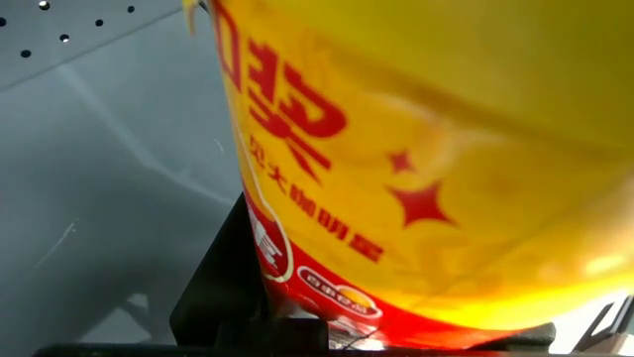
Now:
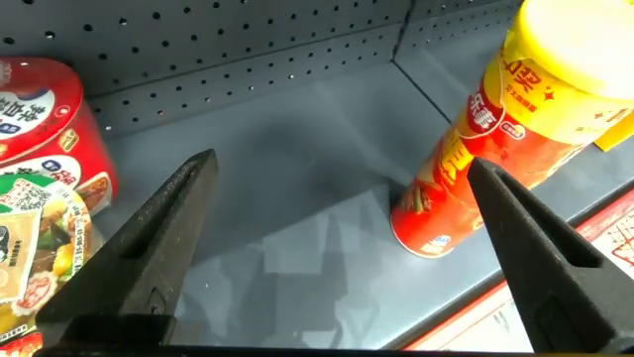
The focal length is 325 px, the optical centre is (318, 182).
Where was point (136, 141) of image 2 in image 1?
out of view
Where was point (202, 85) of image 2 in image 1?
out of view
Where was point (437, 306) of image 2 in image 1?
out of view
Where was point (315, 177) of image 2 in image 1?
[68, 254]
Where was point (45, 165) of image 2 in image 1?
out of view
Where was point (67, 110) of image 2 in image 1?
out of view
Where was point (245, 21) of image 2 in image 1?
out of view
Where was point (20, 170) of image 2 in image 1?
out of view
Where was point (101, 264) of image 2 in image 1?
on the gripper
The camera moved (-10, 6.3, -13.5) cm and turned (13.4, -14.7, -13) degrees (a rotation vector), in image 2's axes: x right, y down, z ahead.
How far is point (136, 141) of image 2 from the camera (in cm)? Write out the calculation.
In image 1: out of view, so can't triangulate
Depth by eye ≈ 32.8 cm
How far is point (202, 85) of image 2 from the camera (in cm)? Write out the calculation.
In image 1: out of view, so can't triangulate
Depth by eye ≈ 33.2 cm
